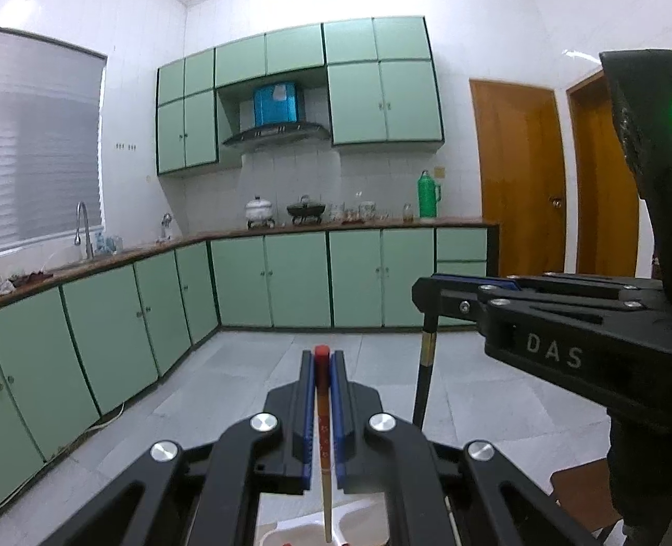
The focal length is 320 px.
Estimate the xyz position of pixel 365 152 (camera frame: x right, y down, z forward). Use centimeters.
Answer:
(23.9, -95.1, 239.5)

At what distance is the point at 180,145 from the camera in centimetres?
228.6

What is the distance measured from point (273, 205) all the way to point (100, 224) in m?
1.456

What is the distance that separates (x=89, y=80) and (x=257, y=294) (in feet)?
6.989

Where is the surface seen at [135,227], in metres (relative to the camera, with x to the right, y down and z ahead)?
(-1.555, -0.371, 2.130)

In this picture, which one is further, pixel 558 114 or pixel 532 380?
pixel 558 114

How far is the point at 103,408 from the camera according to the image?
1163 mm

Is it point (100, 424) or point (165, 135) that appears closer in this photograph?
point (100, 424)

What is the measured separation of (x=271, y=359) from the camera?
1955mm

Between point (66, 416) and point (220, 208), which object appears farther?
point (220, 208)

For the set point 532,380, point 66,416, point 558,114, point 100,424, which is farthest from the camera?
point 558,114

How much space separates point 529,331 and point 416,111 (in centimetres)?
225.8

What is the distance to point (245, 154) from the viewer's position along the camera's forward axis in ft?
8.705

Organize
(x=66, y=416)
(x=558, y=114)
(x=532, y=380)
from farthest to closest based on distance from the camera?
1. (x=558, y=114)
2. (x=532, y=380)
3. (x=66, y=416)

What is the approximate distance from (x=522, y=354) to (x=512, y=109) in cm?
295.6

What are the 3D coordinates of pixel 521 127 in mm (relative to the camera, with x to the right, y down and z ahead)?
(1601, -1260, 2213)

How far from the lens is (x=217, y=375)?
1.749 metres

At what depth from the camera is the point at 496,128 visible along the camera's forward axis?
2.263 m

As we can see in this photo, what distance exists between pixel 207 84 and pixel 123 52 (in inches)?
33.19

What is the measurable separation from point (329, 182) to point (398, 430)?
8.692 feet

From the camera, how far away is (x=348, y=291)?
2.225m

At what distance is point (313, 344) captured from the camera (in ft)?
7.065

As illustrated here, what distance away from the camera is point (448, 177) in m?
2.437
